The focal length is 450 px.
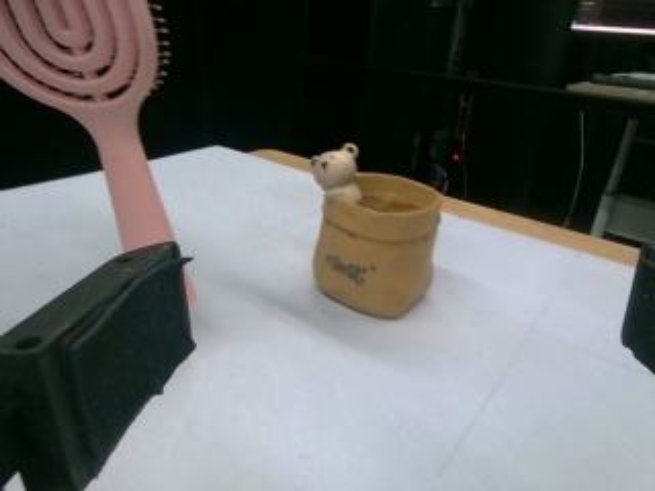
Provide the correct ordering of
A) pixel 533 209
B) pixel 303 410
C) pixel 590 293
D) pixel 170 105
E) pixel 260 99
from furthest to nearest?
pixel 533 209 → pixel 260 99 → pixel 170 105 → pixel 590 293 → pixel 303 410

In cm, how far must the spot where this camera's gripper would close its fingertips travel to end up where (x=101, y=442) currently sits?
7.1

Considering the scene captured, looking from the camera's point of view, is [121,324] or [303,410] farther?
[303,410]

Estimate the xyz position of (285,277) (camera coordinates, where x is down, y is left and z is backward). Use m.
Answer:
(0.024, 0.031, -0.343)

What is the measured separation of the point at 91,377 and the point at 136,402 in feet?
0.04

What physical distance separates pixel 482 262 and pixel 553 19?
133.0cm

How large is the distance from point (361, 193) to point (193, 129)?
1.19m

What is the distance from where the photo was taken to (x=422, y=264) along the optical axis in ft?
0.94

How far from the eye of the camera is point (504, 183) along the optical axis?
175.2cm

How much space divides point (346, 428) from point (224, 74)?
4.490 feet

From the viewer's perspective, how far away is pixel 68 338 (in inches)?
2.41

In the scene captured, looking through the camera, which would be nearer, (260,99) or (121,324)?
(121,324)

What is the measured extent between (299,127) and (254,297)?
4.297 ft

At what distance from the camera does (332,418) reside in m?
0.22

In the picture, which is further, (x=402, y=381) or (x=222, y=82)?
(x=222, y=82)

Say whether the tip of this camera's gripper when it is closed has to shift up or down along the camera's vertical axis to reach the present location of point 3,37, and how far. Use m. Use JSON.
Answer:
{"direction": "up", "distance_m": 0.091}

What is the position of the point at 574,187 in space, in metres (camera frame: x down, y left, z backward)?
(-0.215, -0.907, -1.553)

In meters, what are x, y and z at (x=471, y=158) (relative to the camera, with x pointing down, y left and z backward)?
(-0.380, -0.632, -1.892)

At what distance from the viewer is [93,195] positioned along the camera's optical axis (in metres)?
0.48

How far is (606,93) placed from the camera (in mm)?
1017

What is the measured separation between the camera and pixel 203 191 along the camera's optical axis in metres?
0.50

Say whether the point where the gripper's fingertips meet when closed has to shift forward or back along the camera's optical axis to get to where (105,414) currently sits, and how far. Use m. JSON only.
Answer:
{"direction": "back", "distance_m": 0.043}

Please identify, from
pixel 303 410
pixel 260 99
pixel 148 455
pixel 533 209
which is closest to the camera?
pixel 148 455

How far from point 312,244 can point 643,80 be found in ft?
4.23

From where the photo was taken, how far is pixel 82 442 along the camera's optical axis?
64 mm

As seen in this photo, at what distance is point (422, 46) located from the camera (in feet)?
4.93

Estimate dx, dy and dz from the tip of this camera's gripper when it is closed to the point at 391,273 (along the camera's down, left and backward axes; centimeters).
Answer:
(0.9, -2.2, -16.6)
